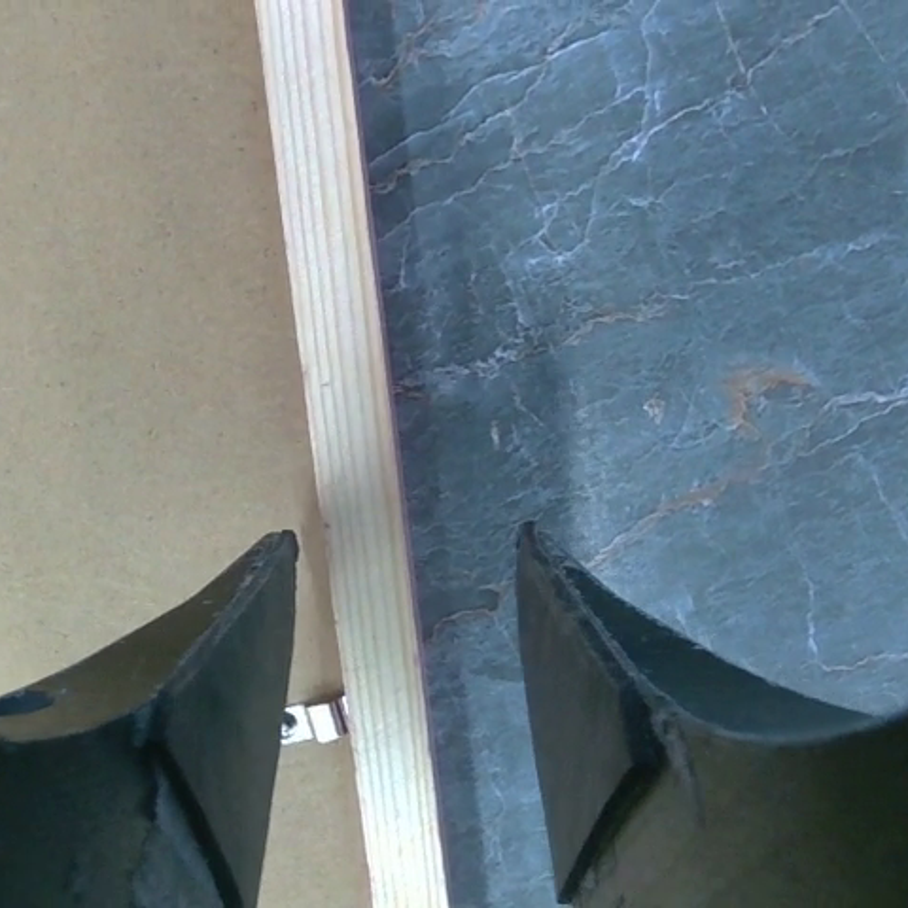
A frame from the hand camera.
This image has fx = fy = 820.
lateral correction for the metal clip (meters)	0.02 left
distance camera to the metal clip (meters)	0.17
